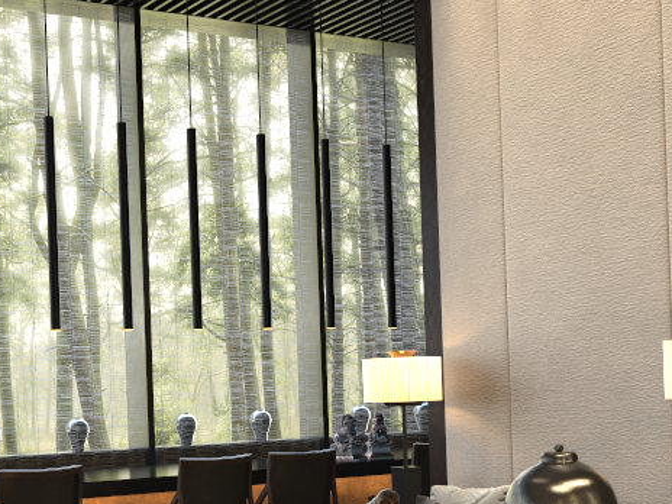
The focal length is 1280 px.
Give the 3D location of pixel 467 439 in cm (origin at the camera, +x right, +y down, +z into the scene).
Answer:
(63, 90, 616)

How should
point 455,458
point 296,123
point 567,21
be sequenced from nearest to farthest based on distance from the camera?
point 567,21 < point 455,458 < point 296,123

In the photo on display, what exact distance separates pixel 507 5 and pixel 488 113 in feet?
1.60

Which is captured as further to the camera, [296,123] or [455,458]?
[296,123]

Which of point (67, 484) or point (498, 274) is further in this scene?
point (67, 484)

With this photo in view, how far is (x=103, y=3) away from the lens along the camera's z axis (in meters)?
9.16

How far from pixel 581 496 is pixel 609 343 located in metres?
2.08

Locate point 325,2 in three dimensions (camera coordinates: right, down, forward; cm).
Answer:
(-9, -177, 940)

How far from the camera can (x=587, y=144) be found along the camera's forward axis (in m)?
5.59

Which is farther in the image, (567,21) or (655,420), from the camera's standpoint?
(567,21)

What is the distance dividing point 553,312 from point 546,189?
1.79ft

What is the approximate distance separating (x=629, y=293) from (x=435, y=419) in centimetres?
139

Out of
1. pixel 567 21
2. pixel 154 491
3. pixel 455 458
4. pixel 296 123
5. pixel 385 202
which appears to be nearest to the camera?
pixel 567 21

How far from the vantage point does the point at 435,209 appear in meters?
6.44

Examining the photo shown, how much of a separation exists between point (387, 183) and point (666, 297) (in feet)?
12.9

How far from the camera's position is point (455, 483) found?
6227 millimetres

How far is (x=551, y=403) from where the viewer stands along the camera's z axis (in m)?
5.71

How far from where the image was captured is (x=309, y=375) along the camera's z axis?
32.9 ft

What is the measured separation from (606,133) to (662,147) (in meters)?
0.31

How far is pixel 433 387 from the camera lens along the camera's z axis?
6043mm

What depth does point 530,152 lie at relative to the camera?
5.88 metres

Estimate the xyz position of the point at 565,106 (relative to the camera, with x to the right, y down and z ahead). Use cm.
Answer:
(99, -62, 571)

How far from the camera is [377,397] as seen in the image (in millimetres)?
6024
